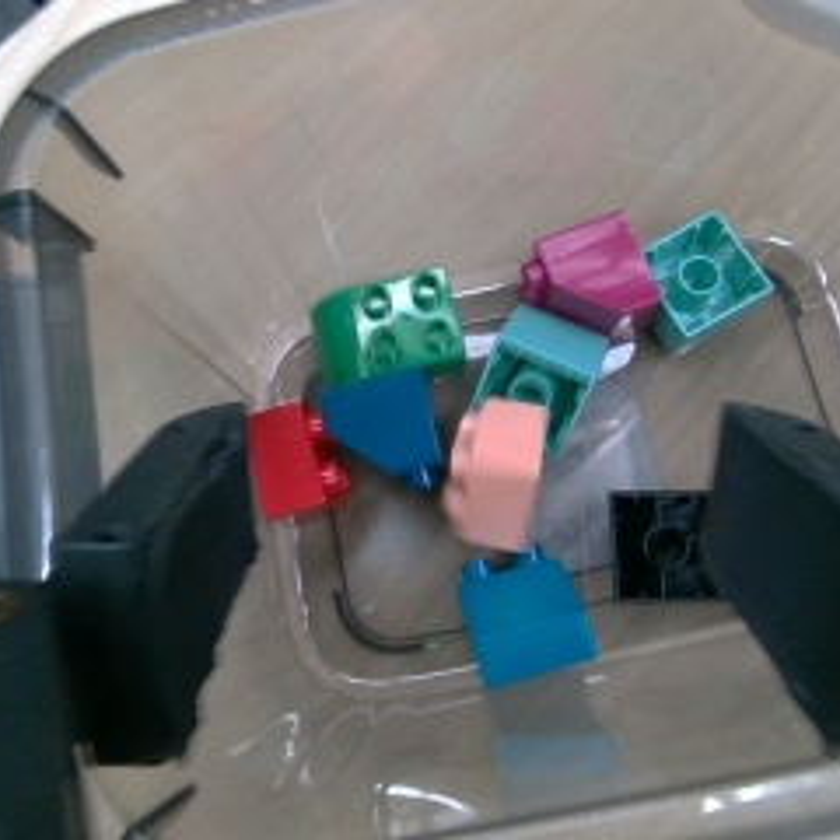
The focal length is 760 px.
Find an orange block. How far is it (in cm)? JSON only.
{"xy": [488, 498], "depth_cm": 22.3}
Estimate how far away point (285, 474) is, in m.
0.222
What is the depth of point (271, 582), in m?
0.247
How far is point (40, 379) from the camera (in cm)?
13.8
